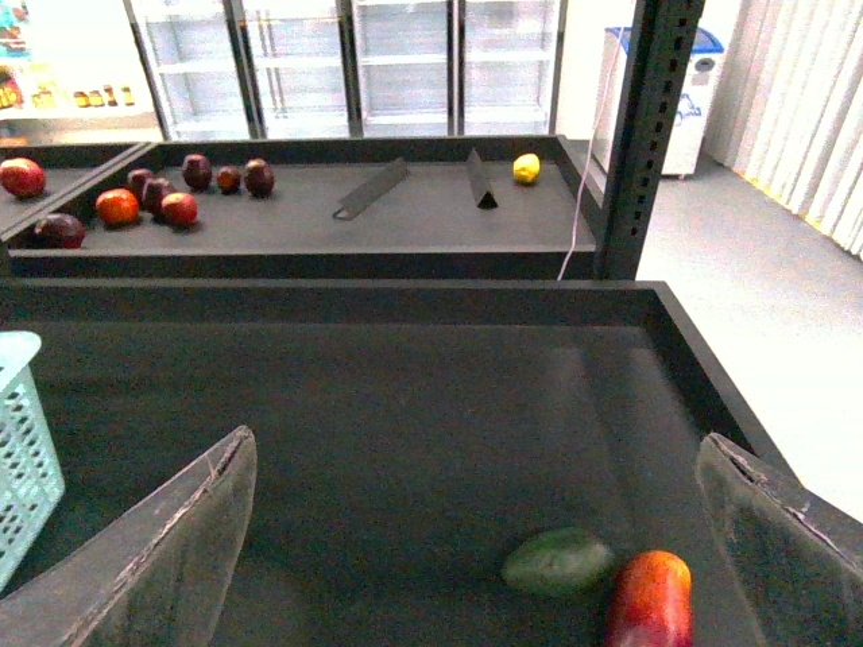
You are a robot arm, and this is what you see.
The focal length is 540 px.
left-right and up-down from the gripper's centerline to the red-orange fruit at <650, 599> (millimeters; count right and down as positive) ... [164, 326]
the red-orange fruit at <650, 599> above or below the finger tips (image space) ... below
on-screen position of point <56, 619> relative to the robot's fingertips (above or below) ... below
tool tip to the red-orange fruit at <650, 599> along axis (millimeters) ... 183
